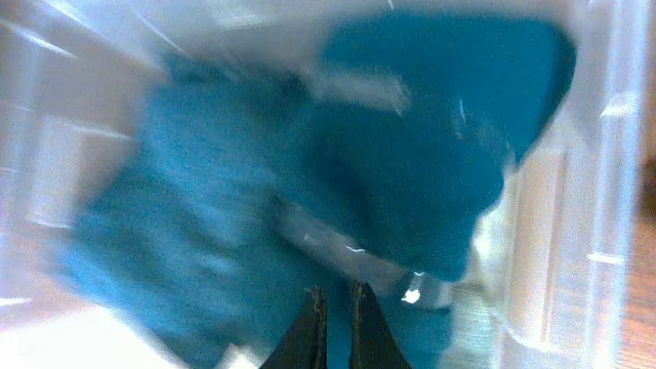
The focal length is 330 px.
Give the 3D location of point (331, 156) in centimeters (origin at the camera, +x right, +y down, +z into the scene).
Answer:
(0.4, -1.8, 22.0)

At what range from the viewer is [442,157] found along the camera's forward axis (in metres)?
0.203

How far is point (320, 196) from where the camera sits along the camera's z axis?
218 millimetres

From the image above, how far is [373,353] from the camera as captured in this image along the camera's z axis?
63 millimetres

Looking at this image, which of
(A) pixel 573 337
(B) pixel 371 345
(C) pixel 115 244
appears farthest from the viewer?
(C) pixel 115 244

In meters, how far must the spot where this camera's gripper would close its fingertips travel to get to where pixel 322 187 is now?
0.128

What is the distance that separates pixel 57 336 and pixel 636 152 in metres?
0.450

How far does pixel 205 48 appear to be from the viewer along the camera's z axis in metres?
0.272

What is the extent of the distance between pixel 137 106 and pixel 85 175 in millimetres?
78

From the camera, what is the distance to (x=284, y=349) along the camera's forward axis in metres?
0.062

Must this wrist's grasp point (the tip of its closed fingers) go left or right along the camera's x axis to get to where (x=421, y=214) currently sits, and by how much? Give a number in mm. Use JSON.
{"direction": "right", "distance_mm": 59}

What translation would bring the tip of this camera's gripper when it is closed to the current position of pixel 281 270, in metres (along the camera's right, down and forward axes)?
(-0.028, 0.022, 0.121)

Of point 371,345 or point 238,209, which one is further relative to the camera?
point 238,209

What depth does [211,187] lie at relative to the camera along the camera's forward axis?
9.60 inches

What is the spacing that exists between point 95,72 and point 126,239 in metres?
0.165

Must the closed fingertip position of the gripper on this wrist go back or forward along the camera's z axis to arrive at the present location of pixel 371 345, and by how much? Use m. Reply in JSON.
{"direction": "back", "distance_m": 0.030}

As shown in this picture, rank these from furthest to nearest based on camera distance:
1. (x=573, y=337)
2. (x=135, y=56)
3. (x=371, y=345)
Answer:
1. (x=135, y=56)
2. (x=573, y=337)
3. (x=371, y=345)

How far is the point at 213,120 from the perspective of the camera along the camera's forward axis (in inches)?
10.04

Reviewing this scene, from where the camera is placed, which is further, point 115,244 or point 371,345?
point 115,244

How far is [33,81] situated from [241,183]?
20.2cm

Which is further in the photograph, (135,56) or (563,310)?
(135,56)

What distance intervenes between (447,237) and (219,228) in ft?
0.496

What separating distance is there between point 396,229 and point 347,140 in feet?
0.212

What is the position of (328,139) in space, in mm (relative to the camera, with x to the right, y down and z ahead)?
(2, -29, 223)

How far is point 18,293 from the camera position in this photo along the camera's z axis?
0.275 meters

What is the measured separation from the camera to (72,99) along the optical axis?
293 millimetres

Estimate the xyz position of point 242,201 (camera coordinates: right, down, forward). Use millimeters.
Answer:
(-58, 13, 233)
